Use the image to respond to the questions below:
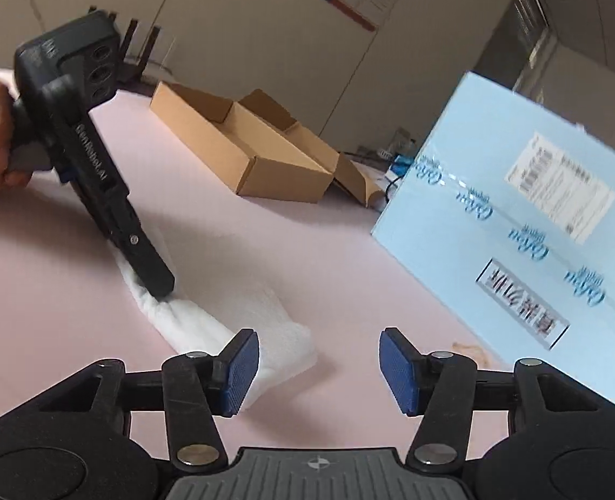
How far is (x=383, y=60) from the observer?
2259mm

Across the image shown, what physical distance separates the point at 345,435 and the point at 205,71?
176.3 centimetres

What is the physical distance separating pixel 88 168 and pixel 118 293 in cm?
8.1

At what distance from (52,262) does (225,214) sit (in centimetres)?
20.8

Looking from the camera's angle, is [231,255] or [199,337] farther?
[231,255]

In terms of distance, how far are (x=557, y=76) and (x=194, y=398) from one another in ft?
15.333

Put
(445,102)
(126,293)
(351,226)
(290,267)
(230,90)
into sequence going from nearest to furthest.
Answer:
1. (126,293)
2. (290,267)
3. (351,226)
4. (230,90)
5. (445,102)

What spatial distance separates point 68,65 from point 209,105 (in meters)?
0.473

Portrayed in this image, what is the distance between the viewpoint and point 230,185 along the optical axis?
1.534ft

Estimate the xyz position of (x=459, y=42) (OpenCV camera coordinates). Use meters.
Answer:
(1.127, -1.535, 2.563)

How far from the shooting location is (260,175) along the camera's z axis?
1.538 ft

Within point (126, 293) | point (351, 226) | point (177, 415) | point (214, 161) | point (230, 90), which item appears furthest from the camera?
point (230, 90)

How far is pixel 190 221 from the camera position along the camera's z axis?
1.162 ft

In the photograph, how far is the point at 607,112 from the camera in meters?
3.082

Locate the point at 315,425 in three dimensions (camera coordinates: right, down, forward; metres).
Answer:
(0.005, 0.104, 0.223)

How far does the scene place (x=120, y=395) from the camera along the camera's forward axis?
74 mm

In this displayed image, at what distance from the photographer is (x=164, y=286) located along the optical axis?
0.234 metres

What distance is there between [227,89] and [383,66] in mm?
1061

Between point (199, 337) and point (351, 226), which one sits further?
point (351, 226)

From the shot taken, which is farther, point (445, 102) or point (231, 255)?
point (445, 102)

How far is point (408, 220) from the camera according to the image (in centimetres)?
55.8

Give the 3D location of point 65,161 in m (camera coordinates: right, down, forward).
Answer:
(-0.153, -0.055, 0.217)

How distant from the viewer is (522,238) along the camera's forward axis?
17.41 inches
